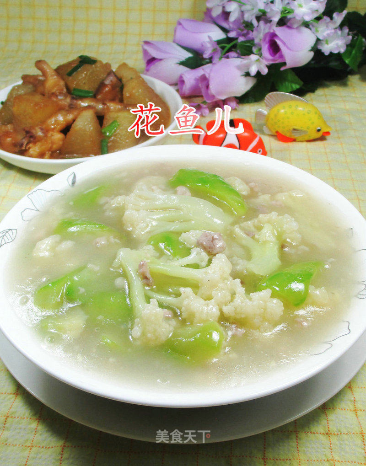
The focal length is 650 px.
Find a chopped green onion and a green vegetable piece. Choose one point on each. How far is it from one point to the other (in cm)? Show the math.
Chopped green onion: at (80, 63), depth ≈ 53.5 cm
Green vegetable piece: at (73, 288), depth ≈ 32.9 cm
Gap in the image plane ≈ 17.0 cm
Depth gap = 53.5 − 32.9 = 20.6 cm
Distance = √(gap in the image plane² + depth gap²) = √(17.0² + 20.6²) = 26.7 cm
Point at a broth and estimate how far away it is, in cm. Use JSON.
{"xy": [108, 275], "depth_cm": 33.8}
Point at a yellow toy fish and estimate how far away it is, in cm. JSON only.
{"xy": [292, 118], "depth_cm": 51.6}
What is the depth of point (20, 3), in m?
0.694
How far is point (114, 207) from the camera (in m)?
0.377
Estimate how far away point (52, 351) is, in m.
0.310
